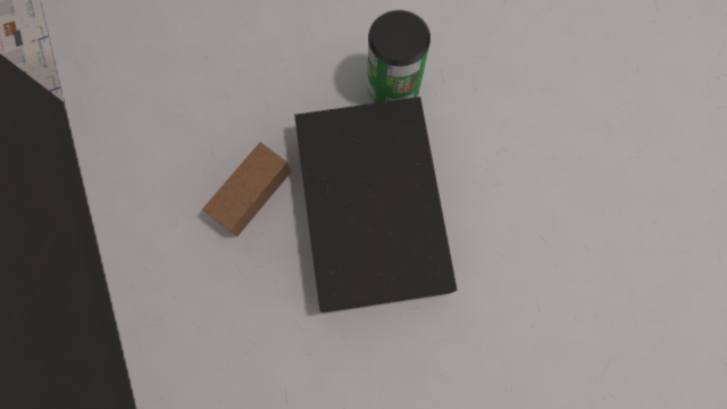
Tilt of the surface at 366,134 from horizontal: 0 deg
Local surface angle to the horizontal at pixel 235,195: 0 deg
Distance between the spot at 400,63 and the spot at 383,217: 16.5 cm
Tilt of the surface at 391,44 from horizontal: 0 deg
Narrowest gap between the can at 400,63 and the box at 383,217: 0.7 cm
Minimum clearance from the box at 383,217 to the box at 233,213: 1.6 cm
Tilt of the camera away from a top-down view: 13 deg
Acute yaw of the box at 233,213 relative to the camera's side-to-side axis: 52 deg
